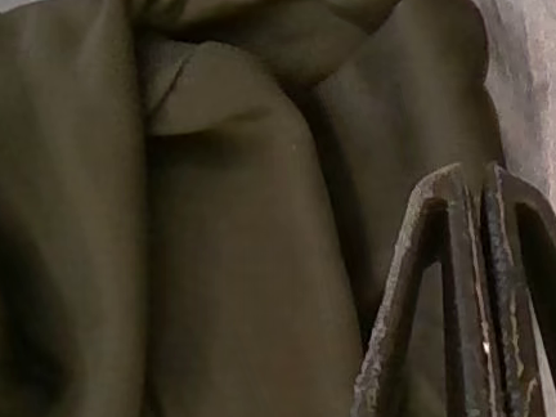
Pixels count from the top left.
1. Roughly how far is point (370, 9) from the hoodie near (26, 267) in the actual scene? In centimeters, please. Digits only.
20.1
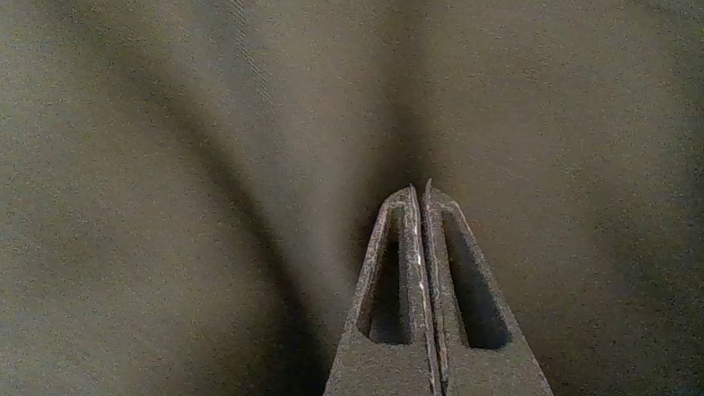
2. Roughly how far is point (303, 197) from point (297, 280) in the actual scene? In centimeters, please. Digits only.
2.6
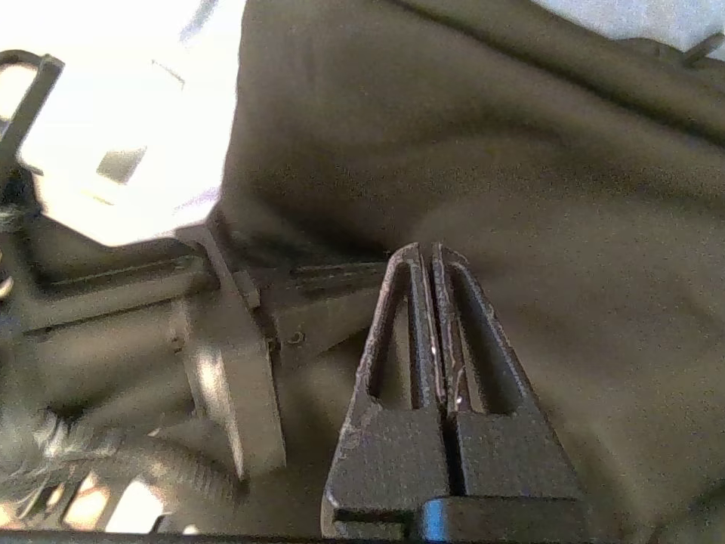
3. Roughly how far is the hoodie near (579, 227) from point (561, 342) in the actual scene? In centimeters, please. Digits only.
5.4
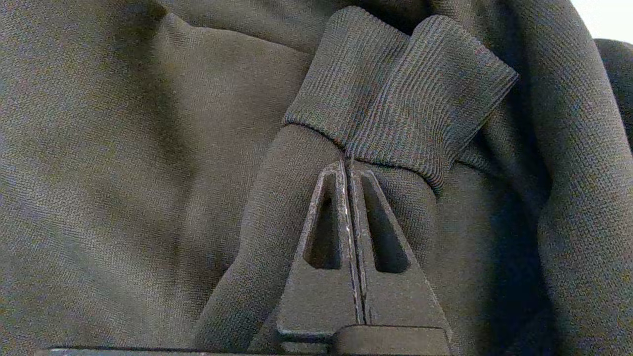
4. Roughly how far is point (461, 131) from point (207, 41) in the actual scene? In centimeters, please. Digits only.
12.4
